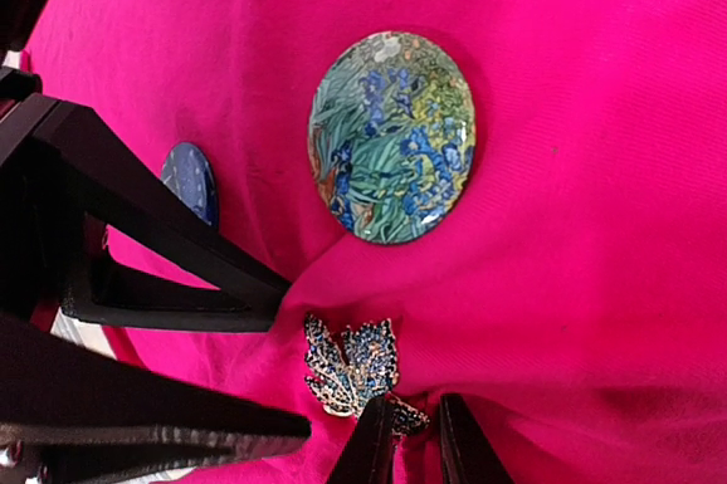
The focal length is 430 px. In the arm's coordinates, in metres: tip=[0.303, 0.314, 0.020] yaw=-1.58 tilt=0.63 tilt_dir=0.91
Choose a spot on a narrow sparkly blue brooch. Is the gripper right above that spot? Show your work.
Narrow sparkly blue brooch: pixel (342, 384)
Where the gripper would land: (410, 410)
Gap right in the picture ≈ -0.020 m
Gap up in the picture ≈ 0.001 m
Picture right, in the arm's axes = (cos(yaw), sin(yaw)) = (cos(-1.58), sin(-1.58)) = (-0.009, -1.000)
Picture up, in the arm's axes = (-sin(yaw), cos(yaw)) = (1.000, -0.009)
Move = gap right * picture right + gap up * picture up = -0.020 * (-0.009, -1.000) + 0.001 * (1.000, -0.009) = (0.001, 0.020) m
New position = tip + move = (0.303, 0.314) + (0.001, 0.020) = (0.304, 0.334) m
Length of the move = sqrt(0.001^2 + 0.020^2) = 0.02002 m
Lined up (within 0.02 m)? 0.02002 >= 0.02, so no
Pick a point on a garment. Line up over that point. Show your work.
Garment: pixel (608, 297)
Where the gripper would land: (410, 410)
Gap right in the picture ≈ 0.042 m
Gap up in the picture ≈ 0.032 m
Picture right, in the arm's axes = (cos(yaw), sin(yaw)) = (cos(-1.58), sin(-1.58)) = (-0.009, -1.000)
Picture up, in the arm's axes = (-sin(yaw), cos(yaw)) = (1.000, -0.009)
Move = gap right * picture right + gap up * picture up = 0.042 * (-0.009, -1.000) + 0.032 * (1.000, -0.009) = (0.032, -0.042) m
New position = tip + move = (0.303, 0.314) + (0.032, -0.042) = (0.335, 0.272) m
Length of the move = sqrt(0.032^2 + (-0.042)^2) = 0.053 m
Lined up before the move (within 0.02 m)? 0.053 >= 0.02, so no
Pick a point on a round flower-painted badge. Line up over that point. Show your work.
Round flower-painted badge: pixel (393, 117)
Where the gripper would land: (410, 410)
Gap right in the picture ≈ -0.001 m
Gap up in the picture ≈ 0.067 m
Picture right, in the arm's axes = (cos(yaw), sin(yaw)) = (cos(-1.58), sin(-1.58)) = (-0.009, -1.000)
Picture up, in the arm's axes = (-sin(yaw), cos(yaw)) = (1.000, -0.009)
Move = gap right * picture right + gap up * picture up = -0.001 * (-0.009, -1.000) + 0.067 * (1.000, -0.009) = (0.067, 0.000) m
New position = tip + move = (0.303, 0.314) + (0.067, 0.000) = (0.370, 0.314) m
Length of the move = sqrt(0.067^2 + 0.000^2) = 0.067 m
Lined up before the move (within 0.02 m)? 0.067 >= 0.02, so no
